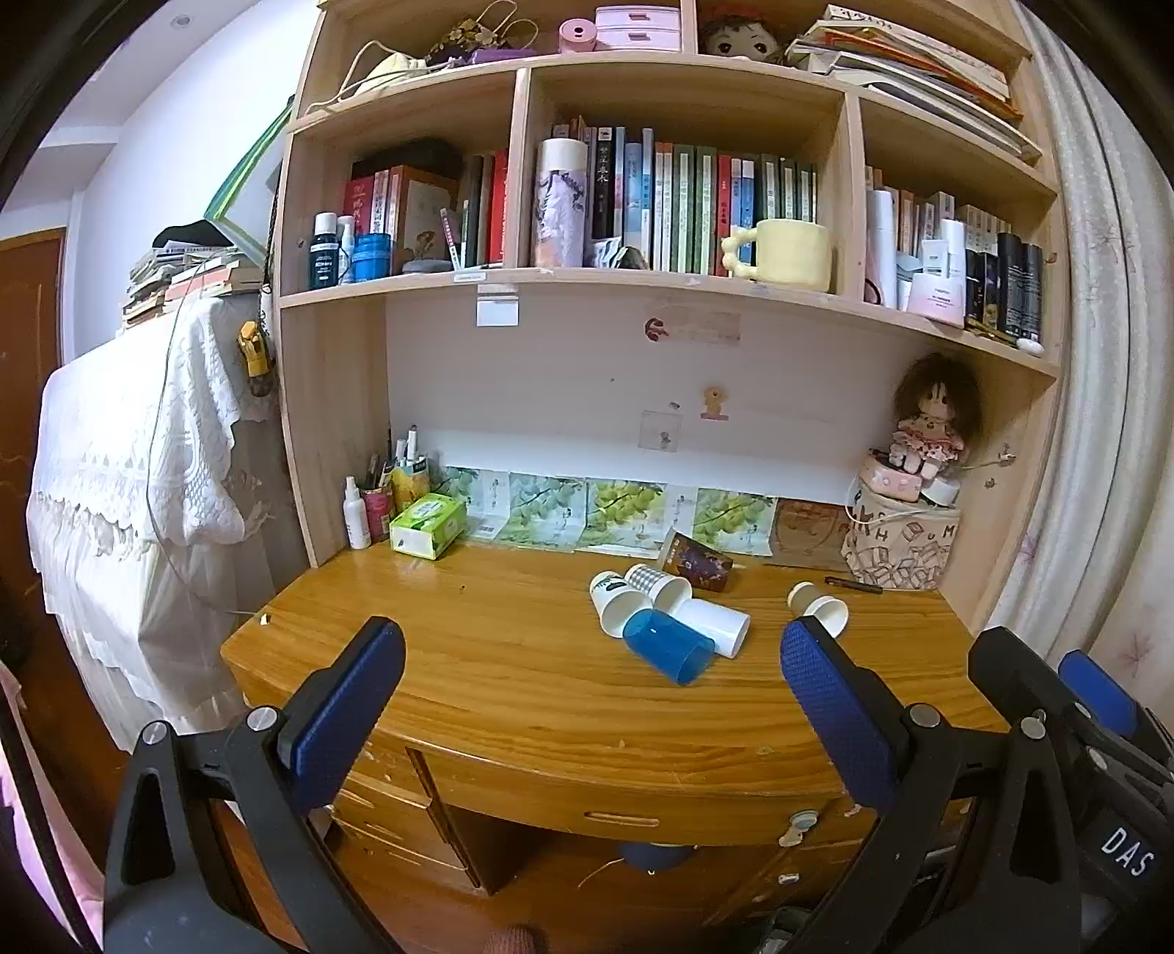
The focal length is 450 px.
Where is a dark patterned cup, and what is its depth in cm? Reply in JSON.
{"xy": [698, 563], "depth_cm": 66.2}
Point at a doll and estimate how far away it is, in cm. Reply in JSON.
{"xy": [932, 428], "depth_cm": 60.5}
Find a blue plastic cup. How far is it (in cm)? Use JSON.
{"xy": [668, 646], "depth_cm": 49.2}
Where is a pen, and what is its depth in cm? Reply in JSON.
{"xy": [855, 585], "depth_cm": 67.7}
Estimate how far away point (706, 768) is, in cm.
37.8
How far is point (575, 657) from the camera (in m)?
0.538
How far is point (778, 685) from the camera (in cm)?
48.6
